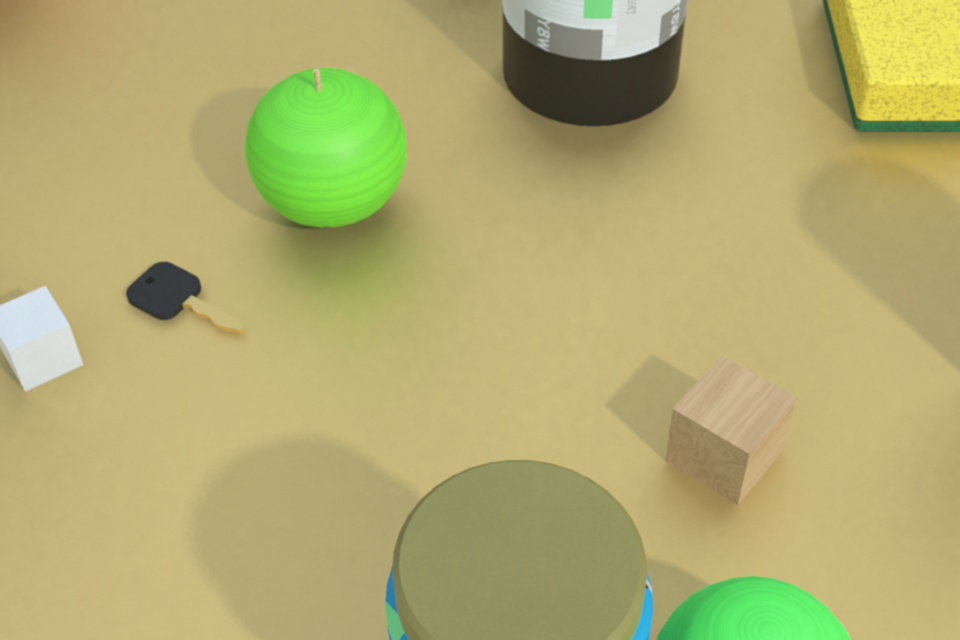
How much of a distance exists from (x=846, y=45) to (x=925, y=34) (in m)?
0.037

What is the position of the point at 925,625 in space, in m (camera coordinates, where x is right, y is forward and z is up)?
(0.157, 0.491, -0.108)

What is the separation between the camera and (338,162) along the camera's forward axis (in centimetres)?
58.1

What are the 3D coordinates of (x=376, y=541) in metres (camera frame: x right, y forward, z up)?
(-0.038, 0.517, -0.082)

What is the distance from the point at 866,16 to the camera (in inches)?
26.51

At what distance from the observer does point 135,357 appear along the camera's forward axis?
57.7 cm

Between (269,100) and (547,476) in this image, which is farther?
(269,100)

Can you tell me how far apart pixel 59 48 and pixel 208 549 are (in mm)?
322

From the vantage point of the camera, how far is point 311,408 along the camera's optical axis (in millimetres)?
558

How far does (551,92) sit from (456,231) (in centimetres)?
9.0

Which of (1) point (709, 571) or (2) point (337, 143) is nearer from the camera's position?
(1) point (709, 571)

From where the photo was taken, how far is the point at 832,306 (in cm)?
59.1

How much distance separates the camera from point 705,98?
683 millimetres

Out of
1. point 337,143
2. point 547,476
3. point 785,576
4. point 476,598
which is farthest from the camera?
point 337,143

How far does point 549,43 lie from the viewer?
64.1 cm

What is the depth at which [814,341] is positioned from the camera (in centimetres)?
57.8

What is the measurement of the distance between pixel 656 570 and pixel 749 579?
7.1 cm

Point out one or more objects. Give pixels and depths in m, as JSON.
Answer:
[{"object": "key", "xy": [175, 296], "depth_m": 0.595}]
